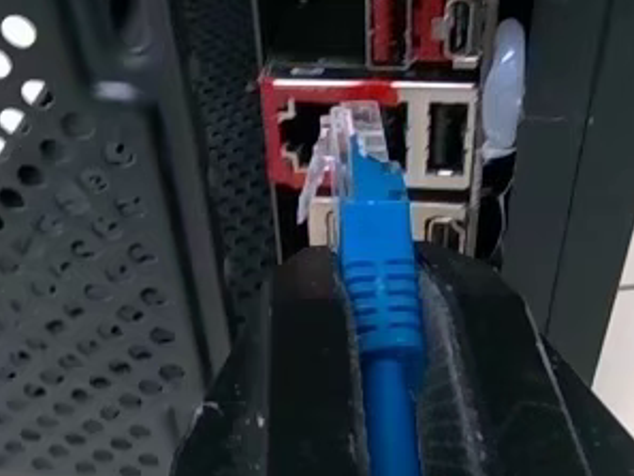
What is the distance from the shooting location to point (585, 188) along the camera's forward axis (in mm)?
132

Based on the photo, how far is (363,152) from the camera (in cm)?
11.4

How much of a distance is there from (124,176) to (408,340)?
72 mm

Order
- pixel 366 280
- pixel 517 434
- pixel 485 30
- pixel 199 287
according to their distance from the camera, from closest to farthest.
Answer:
pixel 517 434, pixel 366 280, pixel 485 30, pixel 199 287

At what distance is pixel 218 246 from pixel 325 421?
0.088 meters

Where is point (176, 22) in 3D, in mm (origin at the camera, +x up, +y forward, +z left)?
(31, 120, 20)

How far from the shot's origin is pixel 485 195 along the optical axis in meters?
0.144

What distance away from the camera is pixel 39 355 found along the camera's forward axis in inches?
6.81

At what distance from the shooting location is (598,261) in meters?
0.141

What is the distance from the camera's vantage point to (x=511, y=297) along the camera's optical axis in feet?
0.251

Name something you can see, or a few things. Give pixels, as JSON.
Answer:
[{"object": "blue cable", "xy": [383, 304]}]

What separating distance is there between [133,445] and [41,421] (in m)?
0.021

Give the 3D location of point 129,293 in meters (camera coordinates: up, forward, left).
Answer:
(-0.010, 0.157, 0.035)

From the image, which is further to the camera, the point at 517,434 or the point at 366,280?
the point at 366,280

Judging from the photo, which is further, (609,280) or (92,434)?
(92,434)

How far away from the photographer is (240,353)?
0.245 feet

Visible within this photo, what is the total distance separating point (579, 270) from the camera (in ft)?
0.468

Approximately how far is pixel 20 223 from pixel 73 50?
3.9cm
